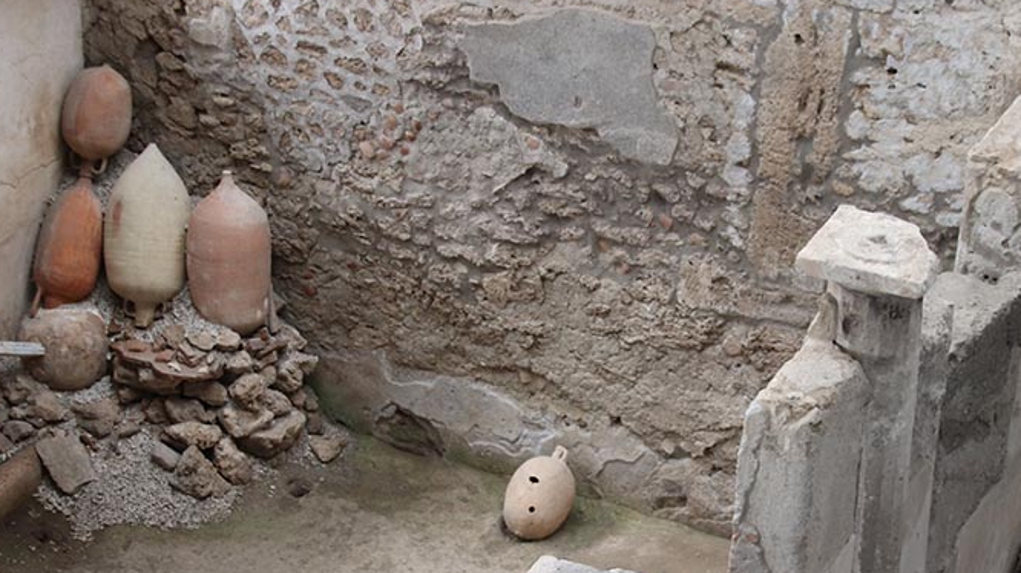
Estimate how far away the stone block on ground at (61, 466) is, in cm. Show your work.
Opposite edges: (53, 432), (80, 490)
Actual span ≈ 24.0 cm
Apparent span = √((80 - 53)² + (490 - 432)²) = 64 px
Focal length ≈ 1980 px
Depth = focal length · actual span / apparent span = 1980 · 24.0 / 64 = 742.5 cm
